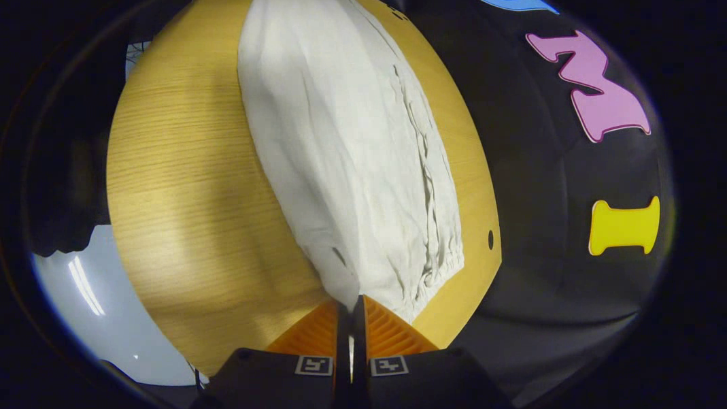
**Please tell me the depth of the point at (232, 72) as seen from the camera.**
4.7 inches

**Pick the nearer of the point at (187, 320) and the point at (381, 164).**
The point at (187, 320)

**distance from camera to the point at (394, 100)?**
9.6 inches

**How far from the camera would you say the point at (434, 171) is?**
11.4 inches

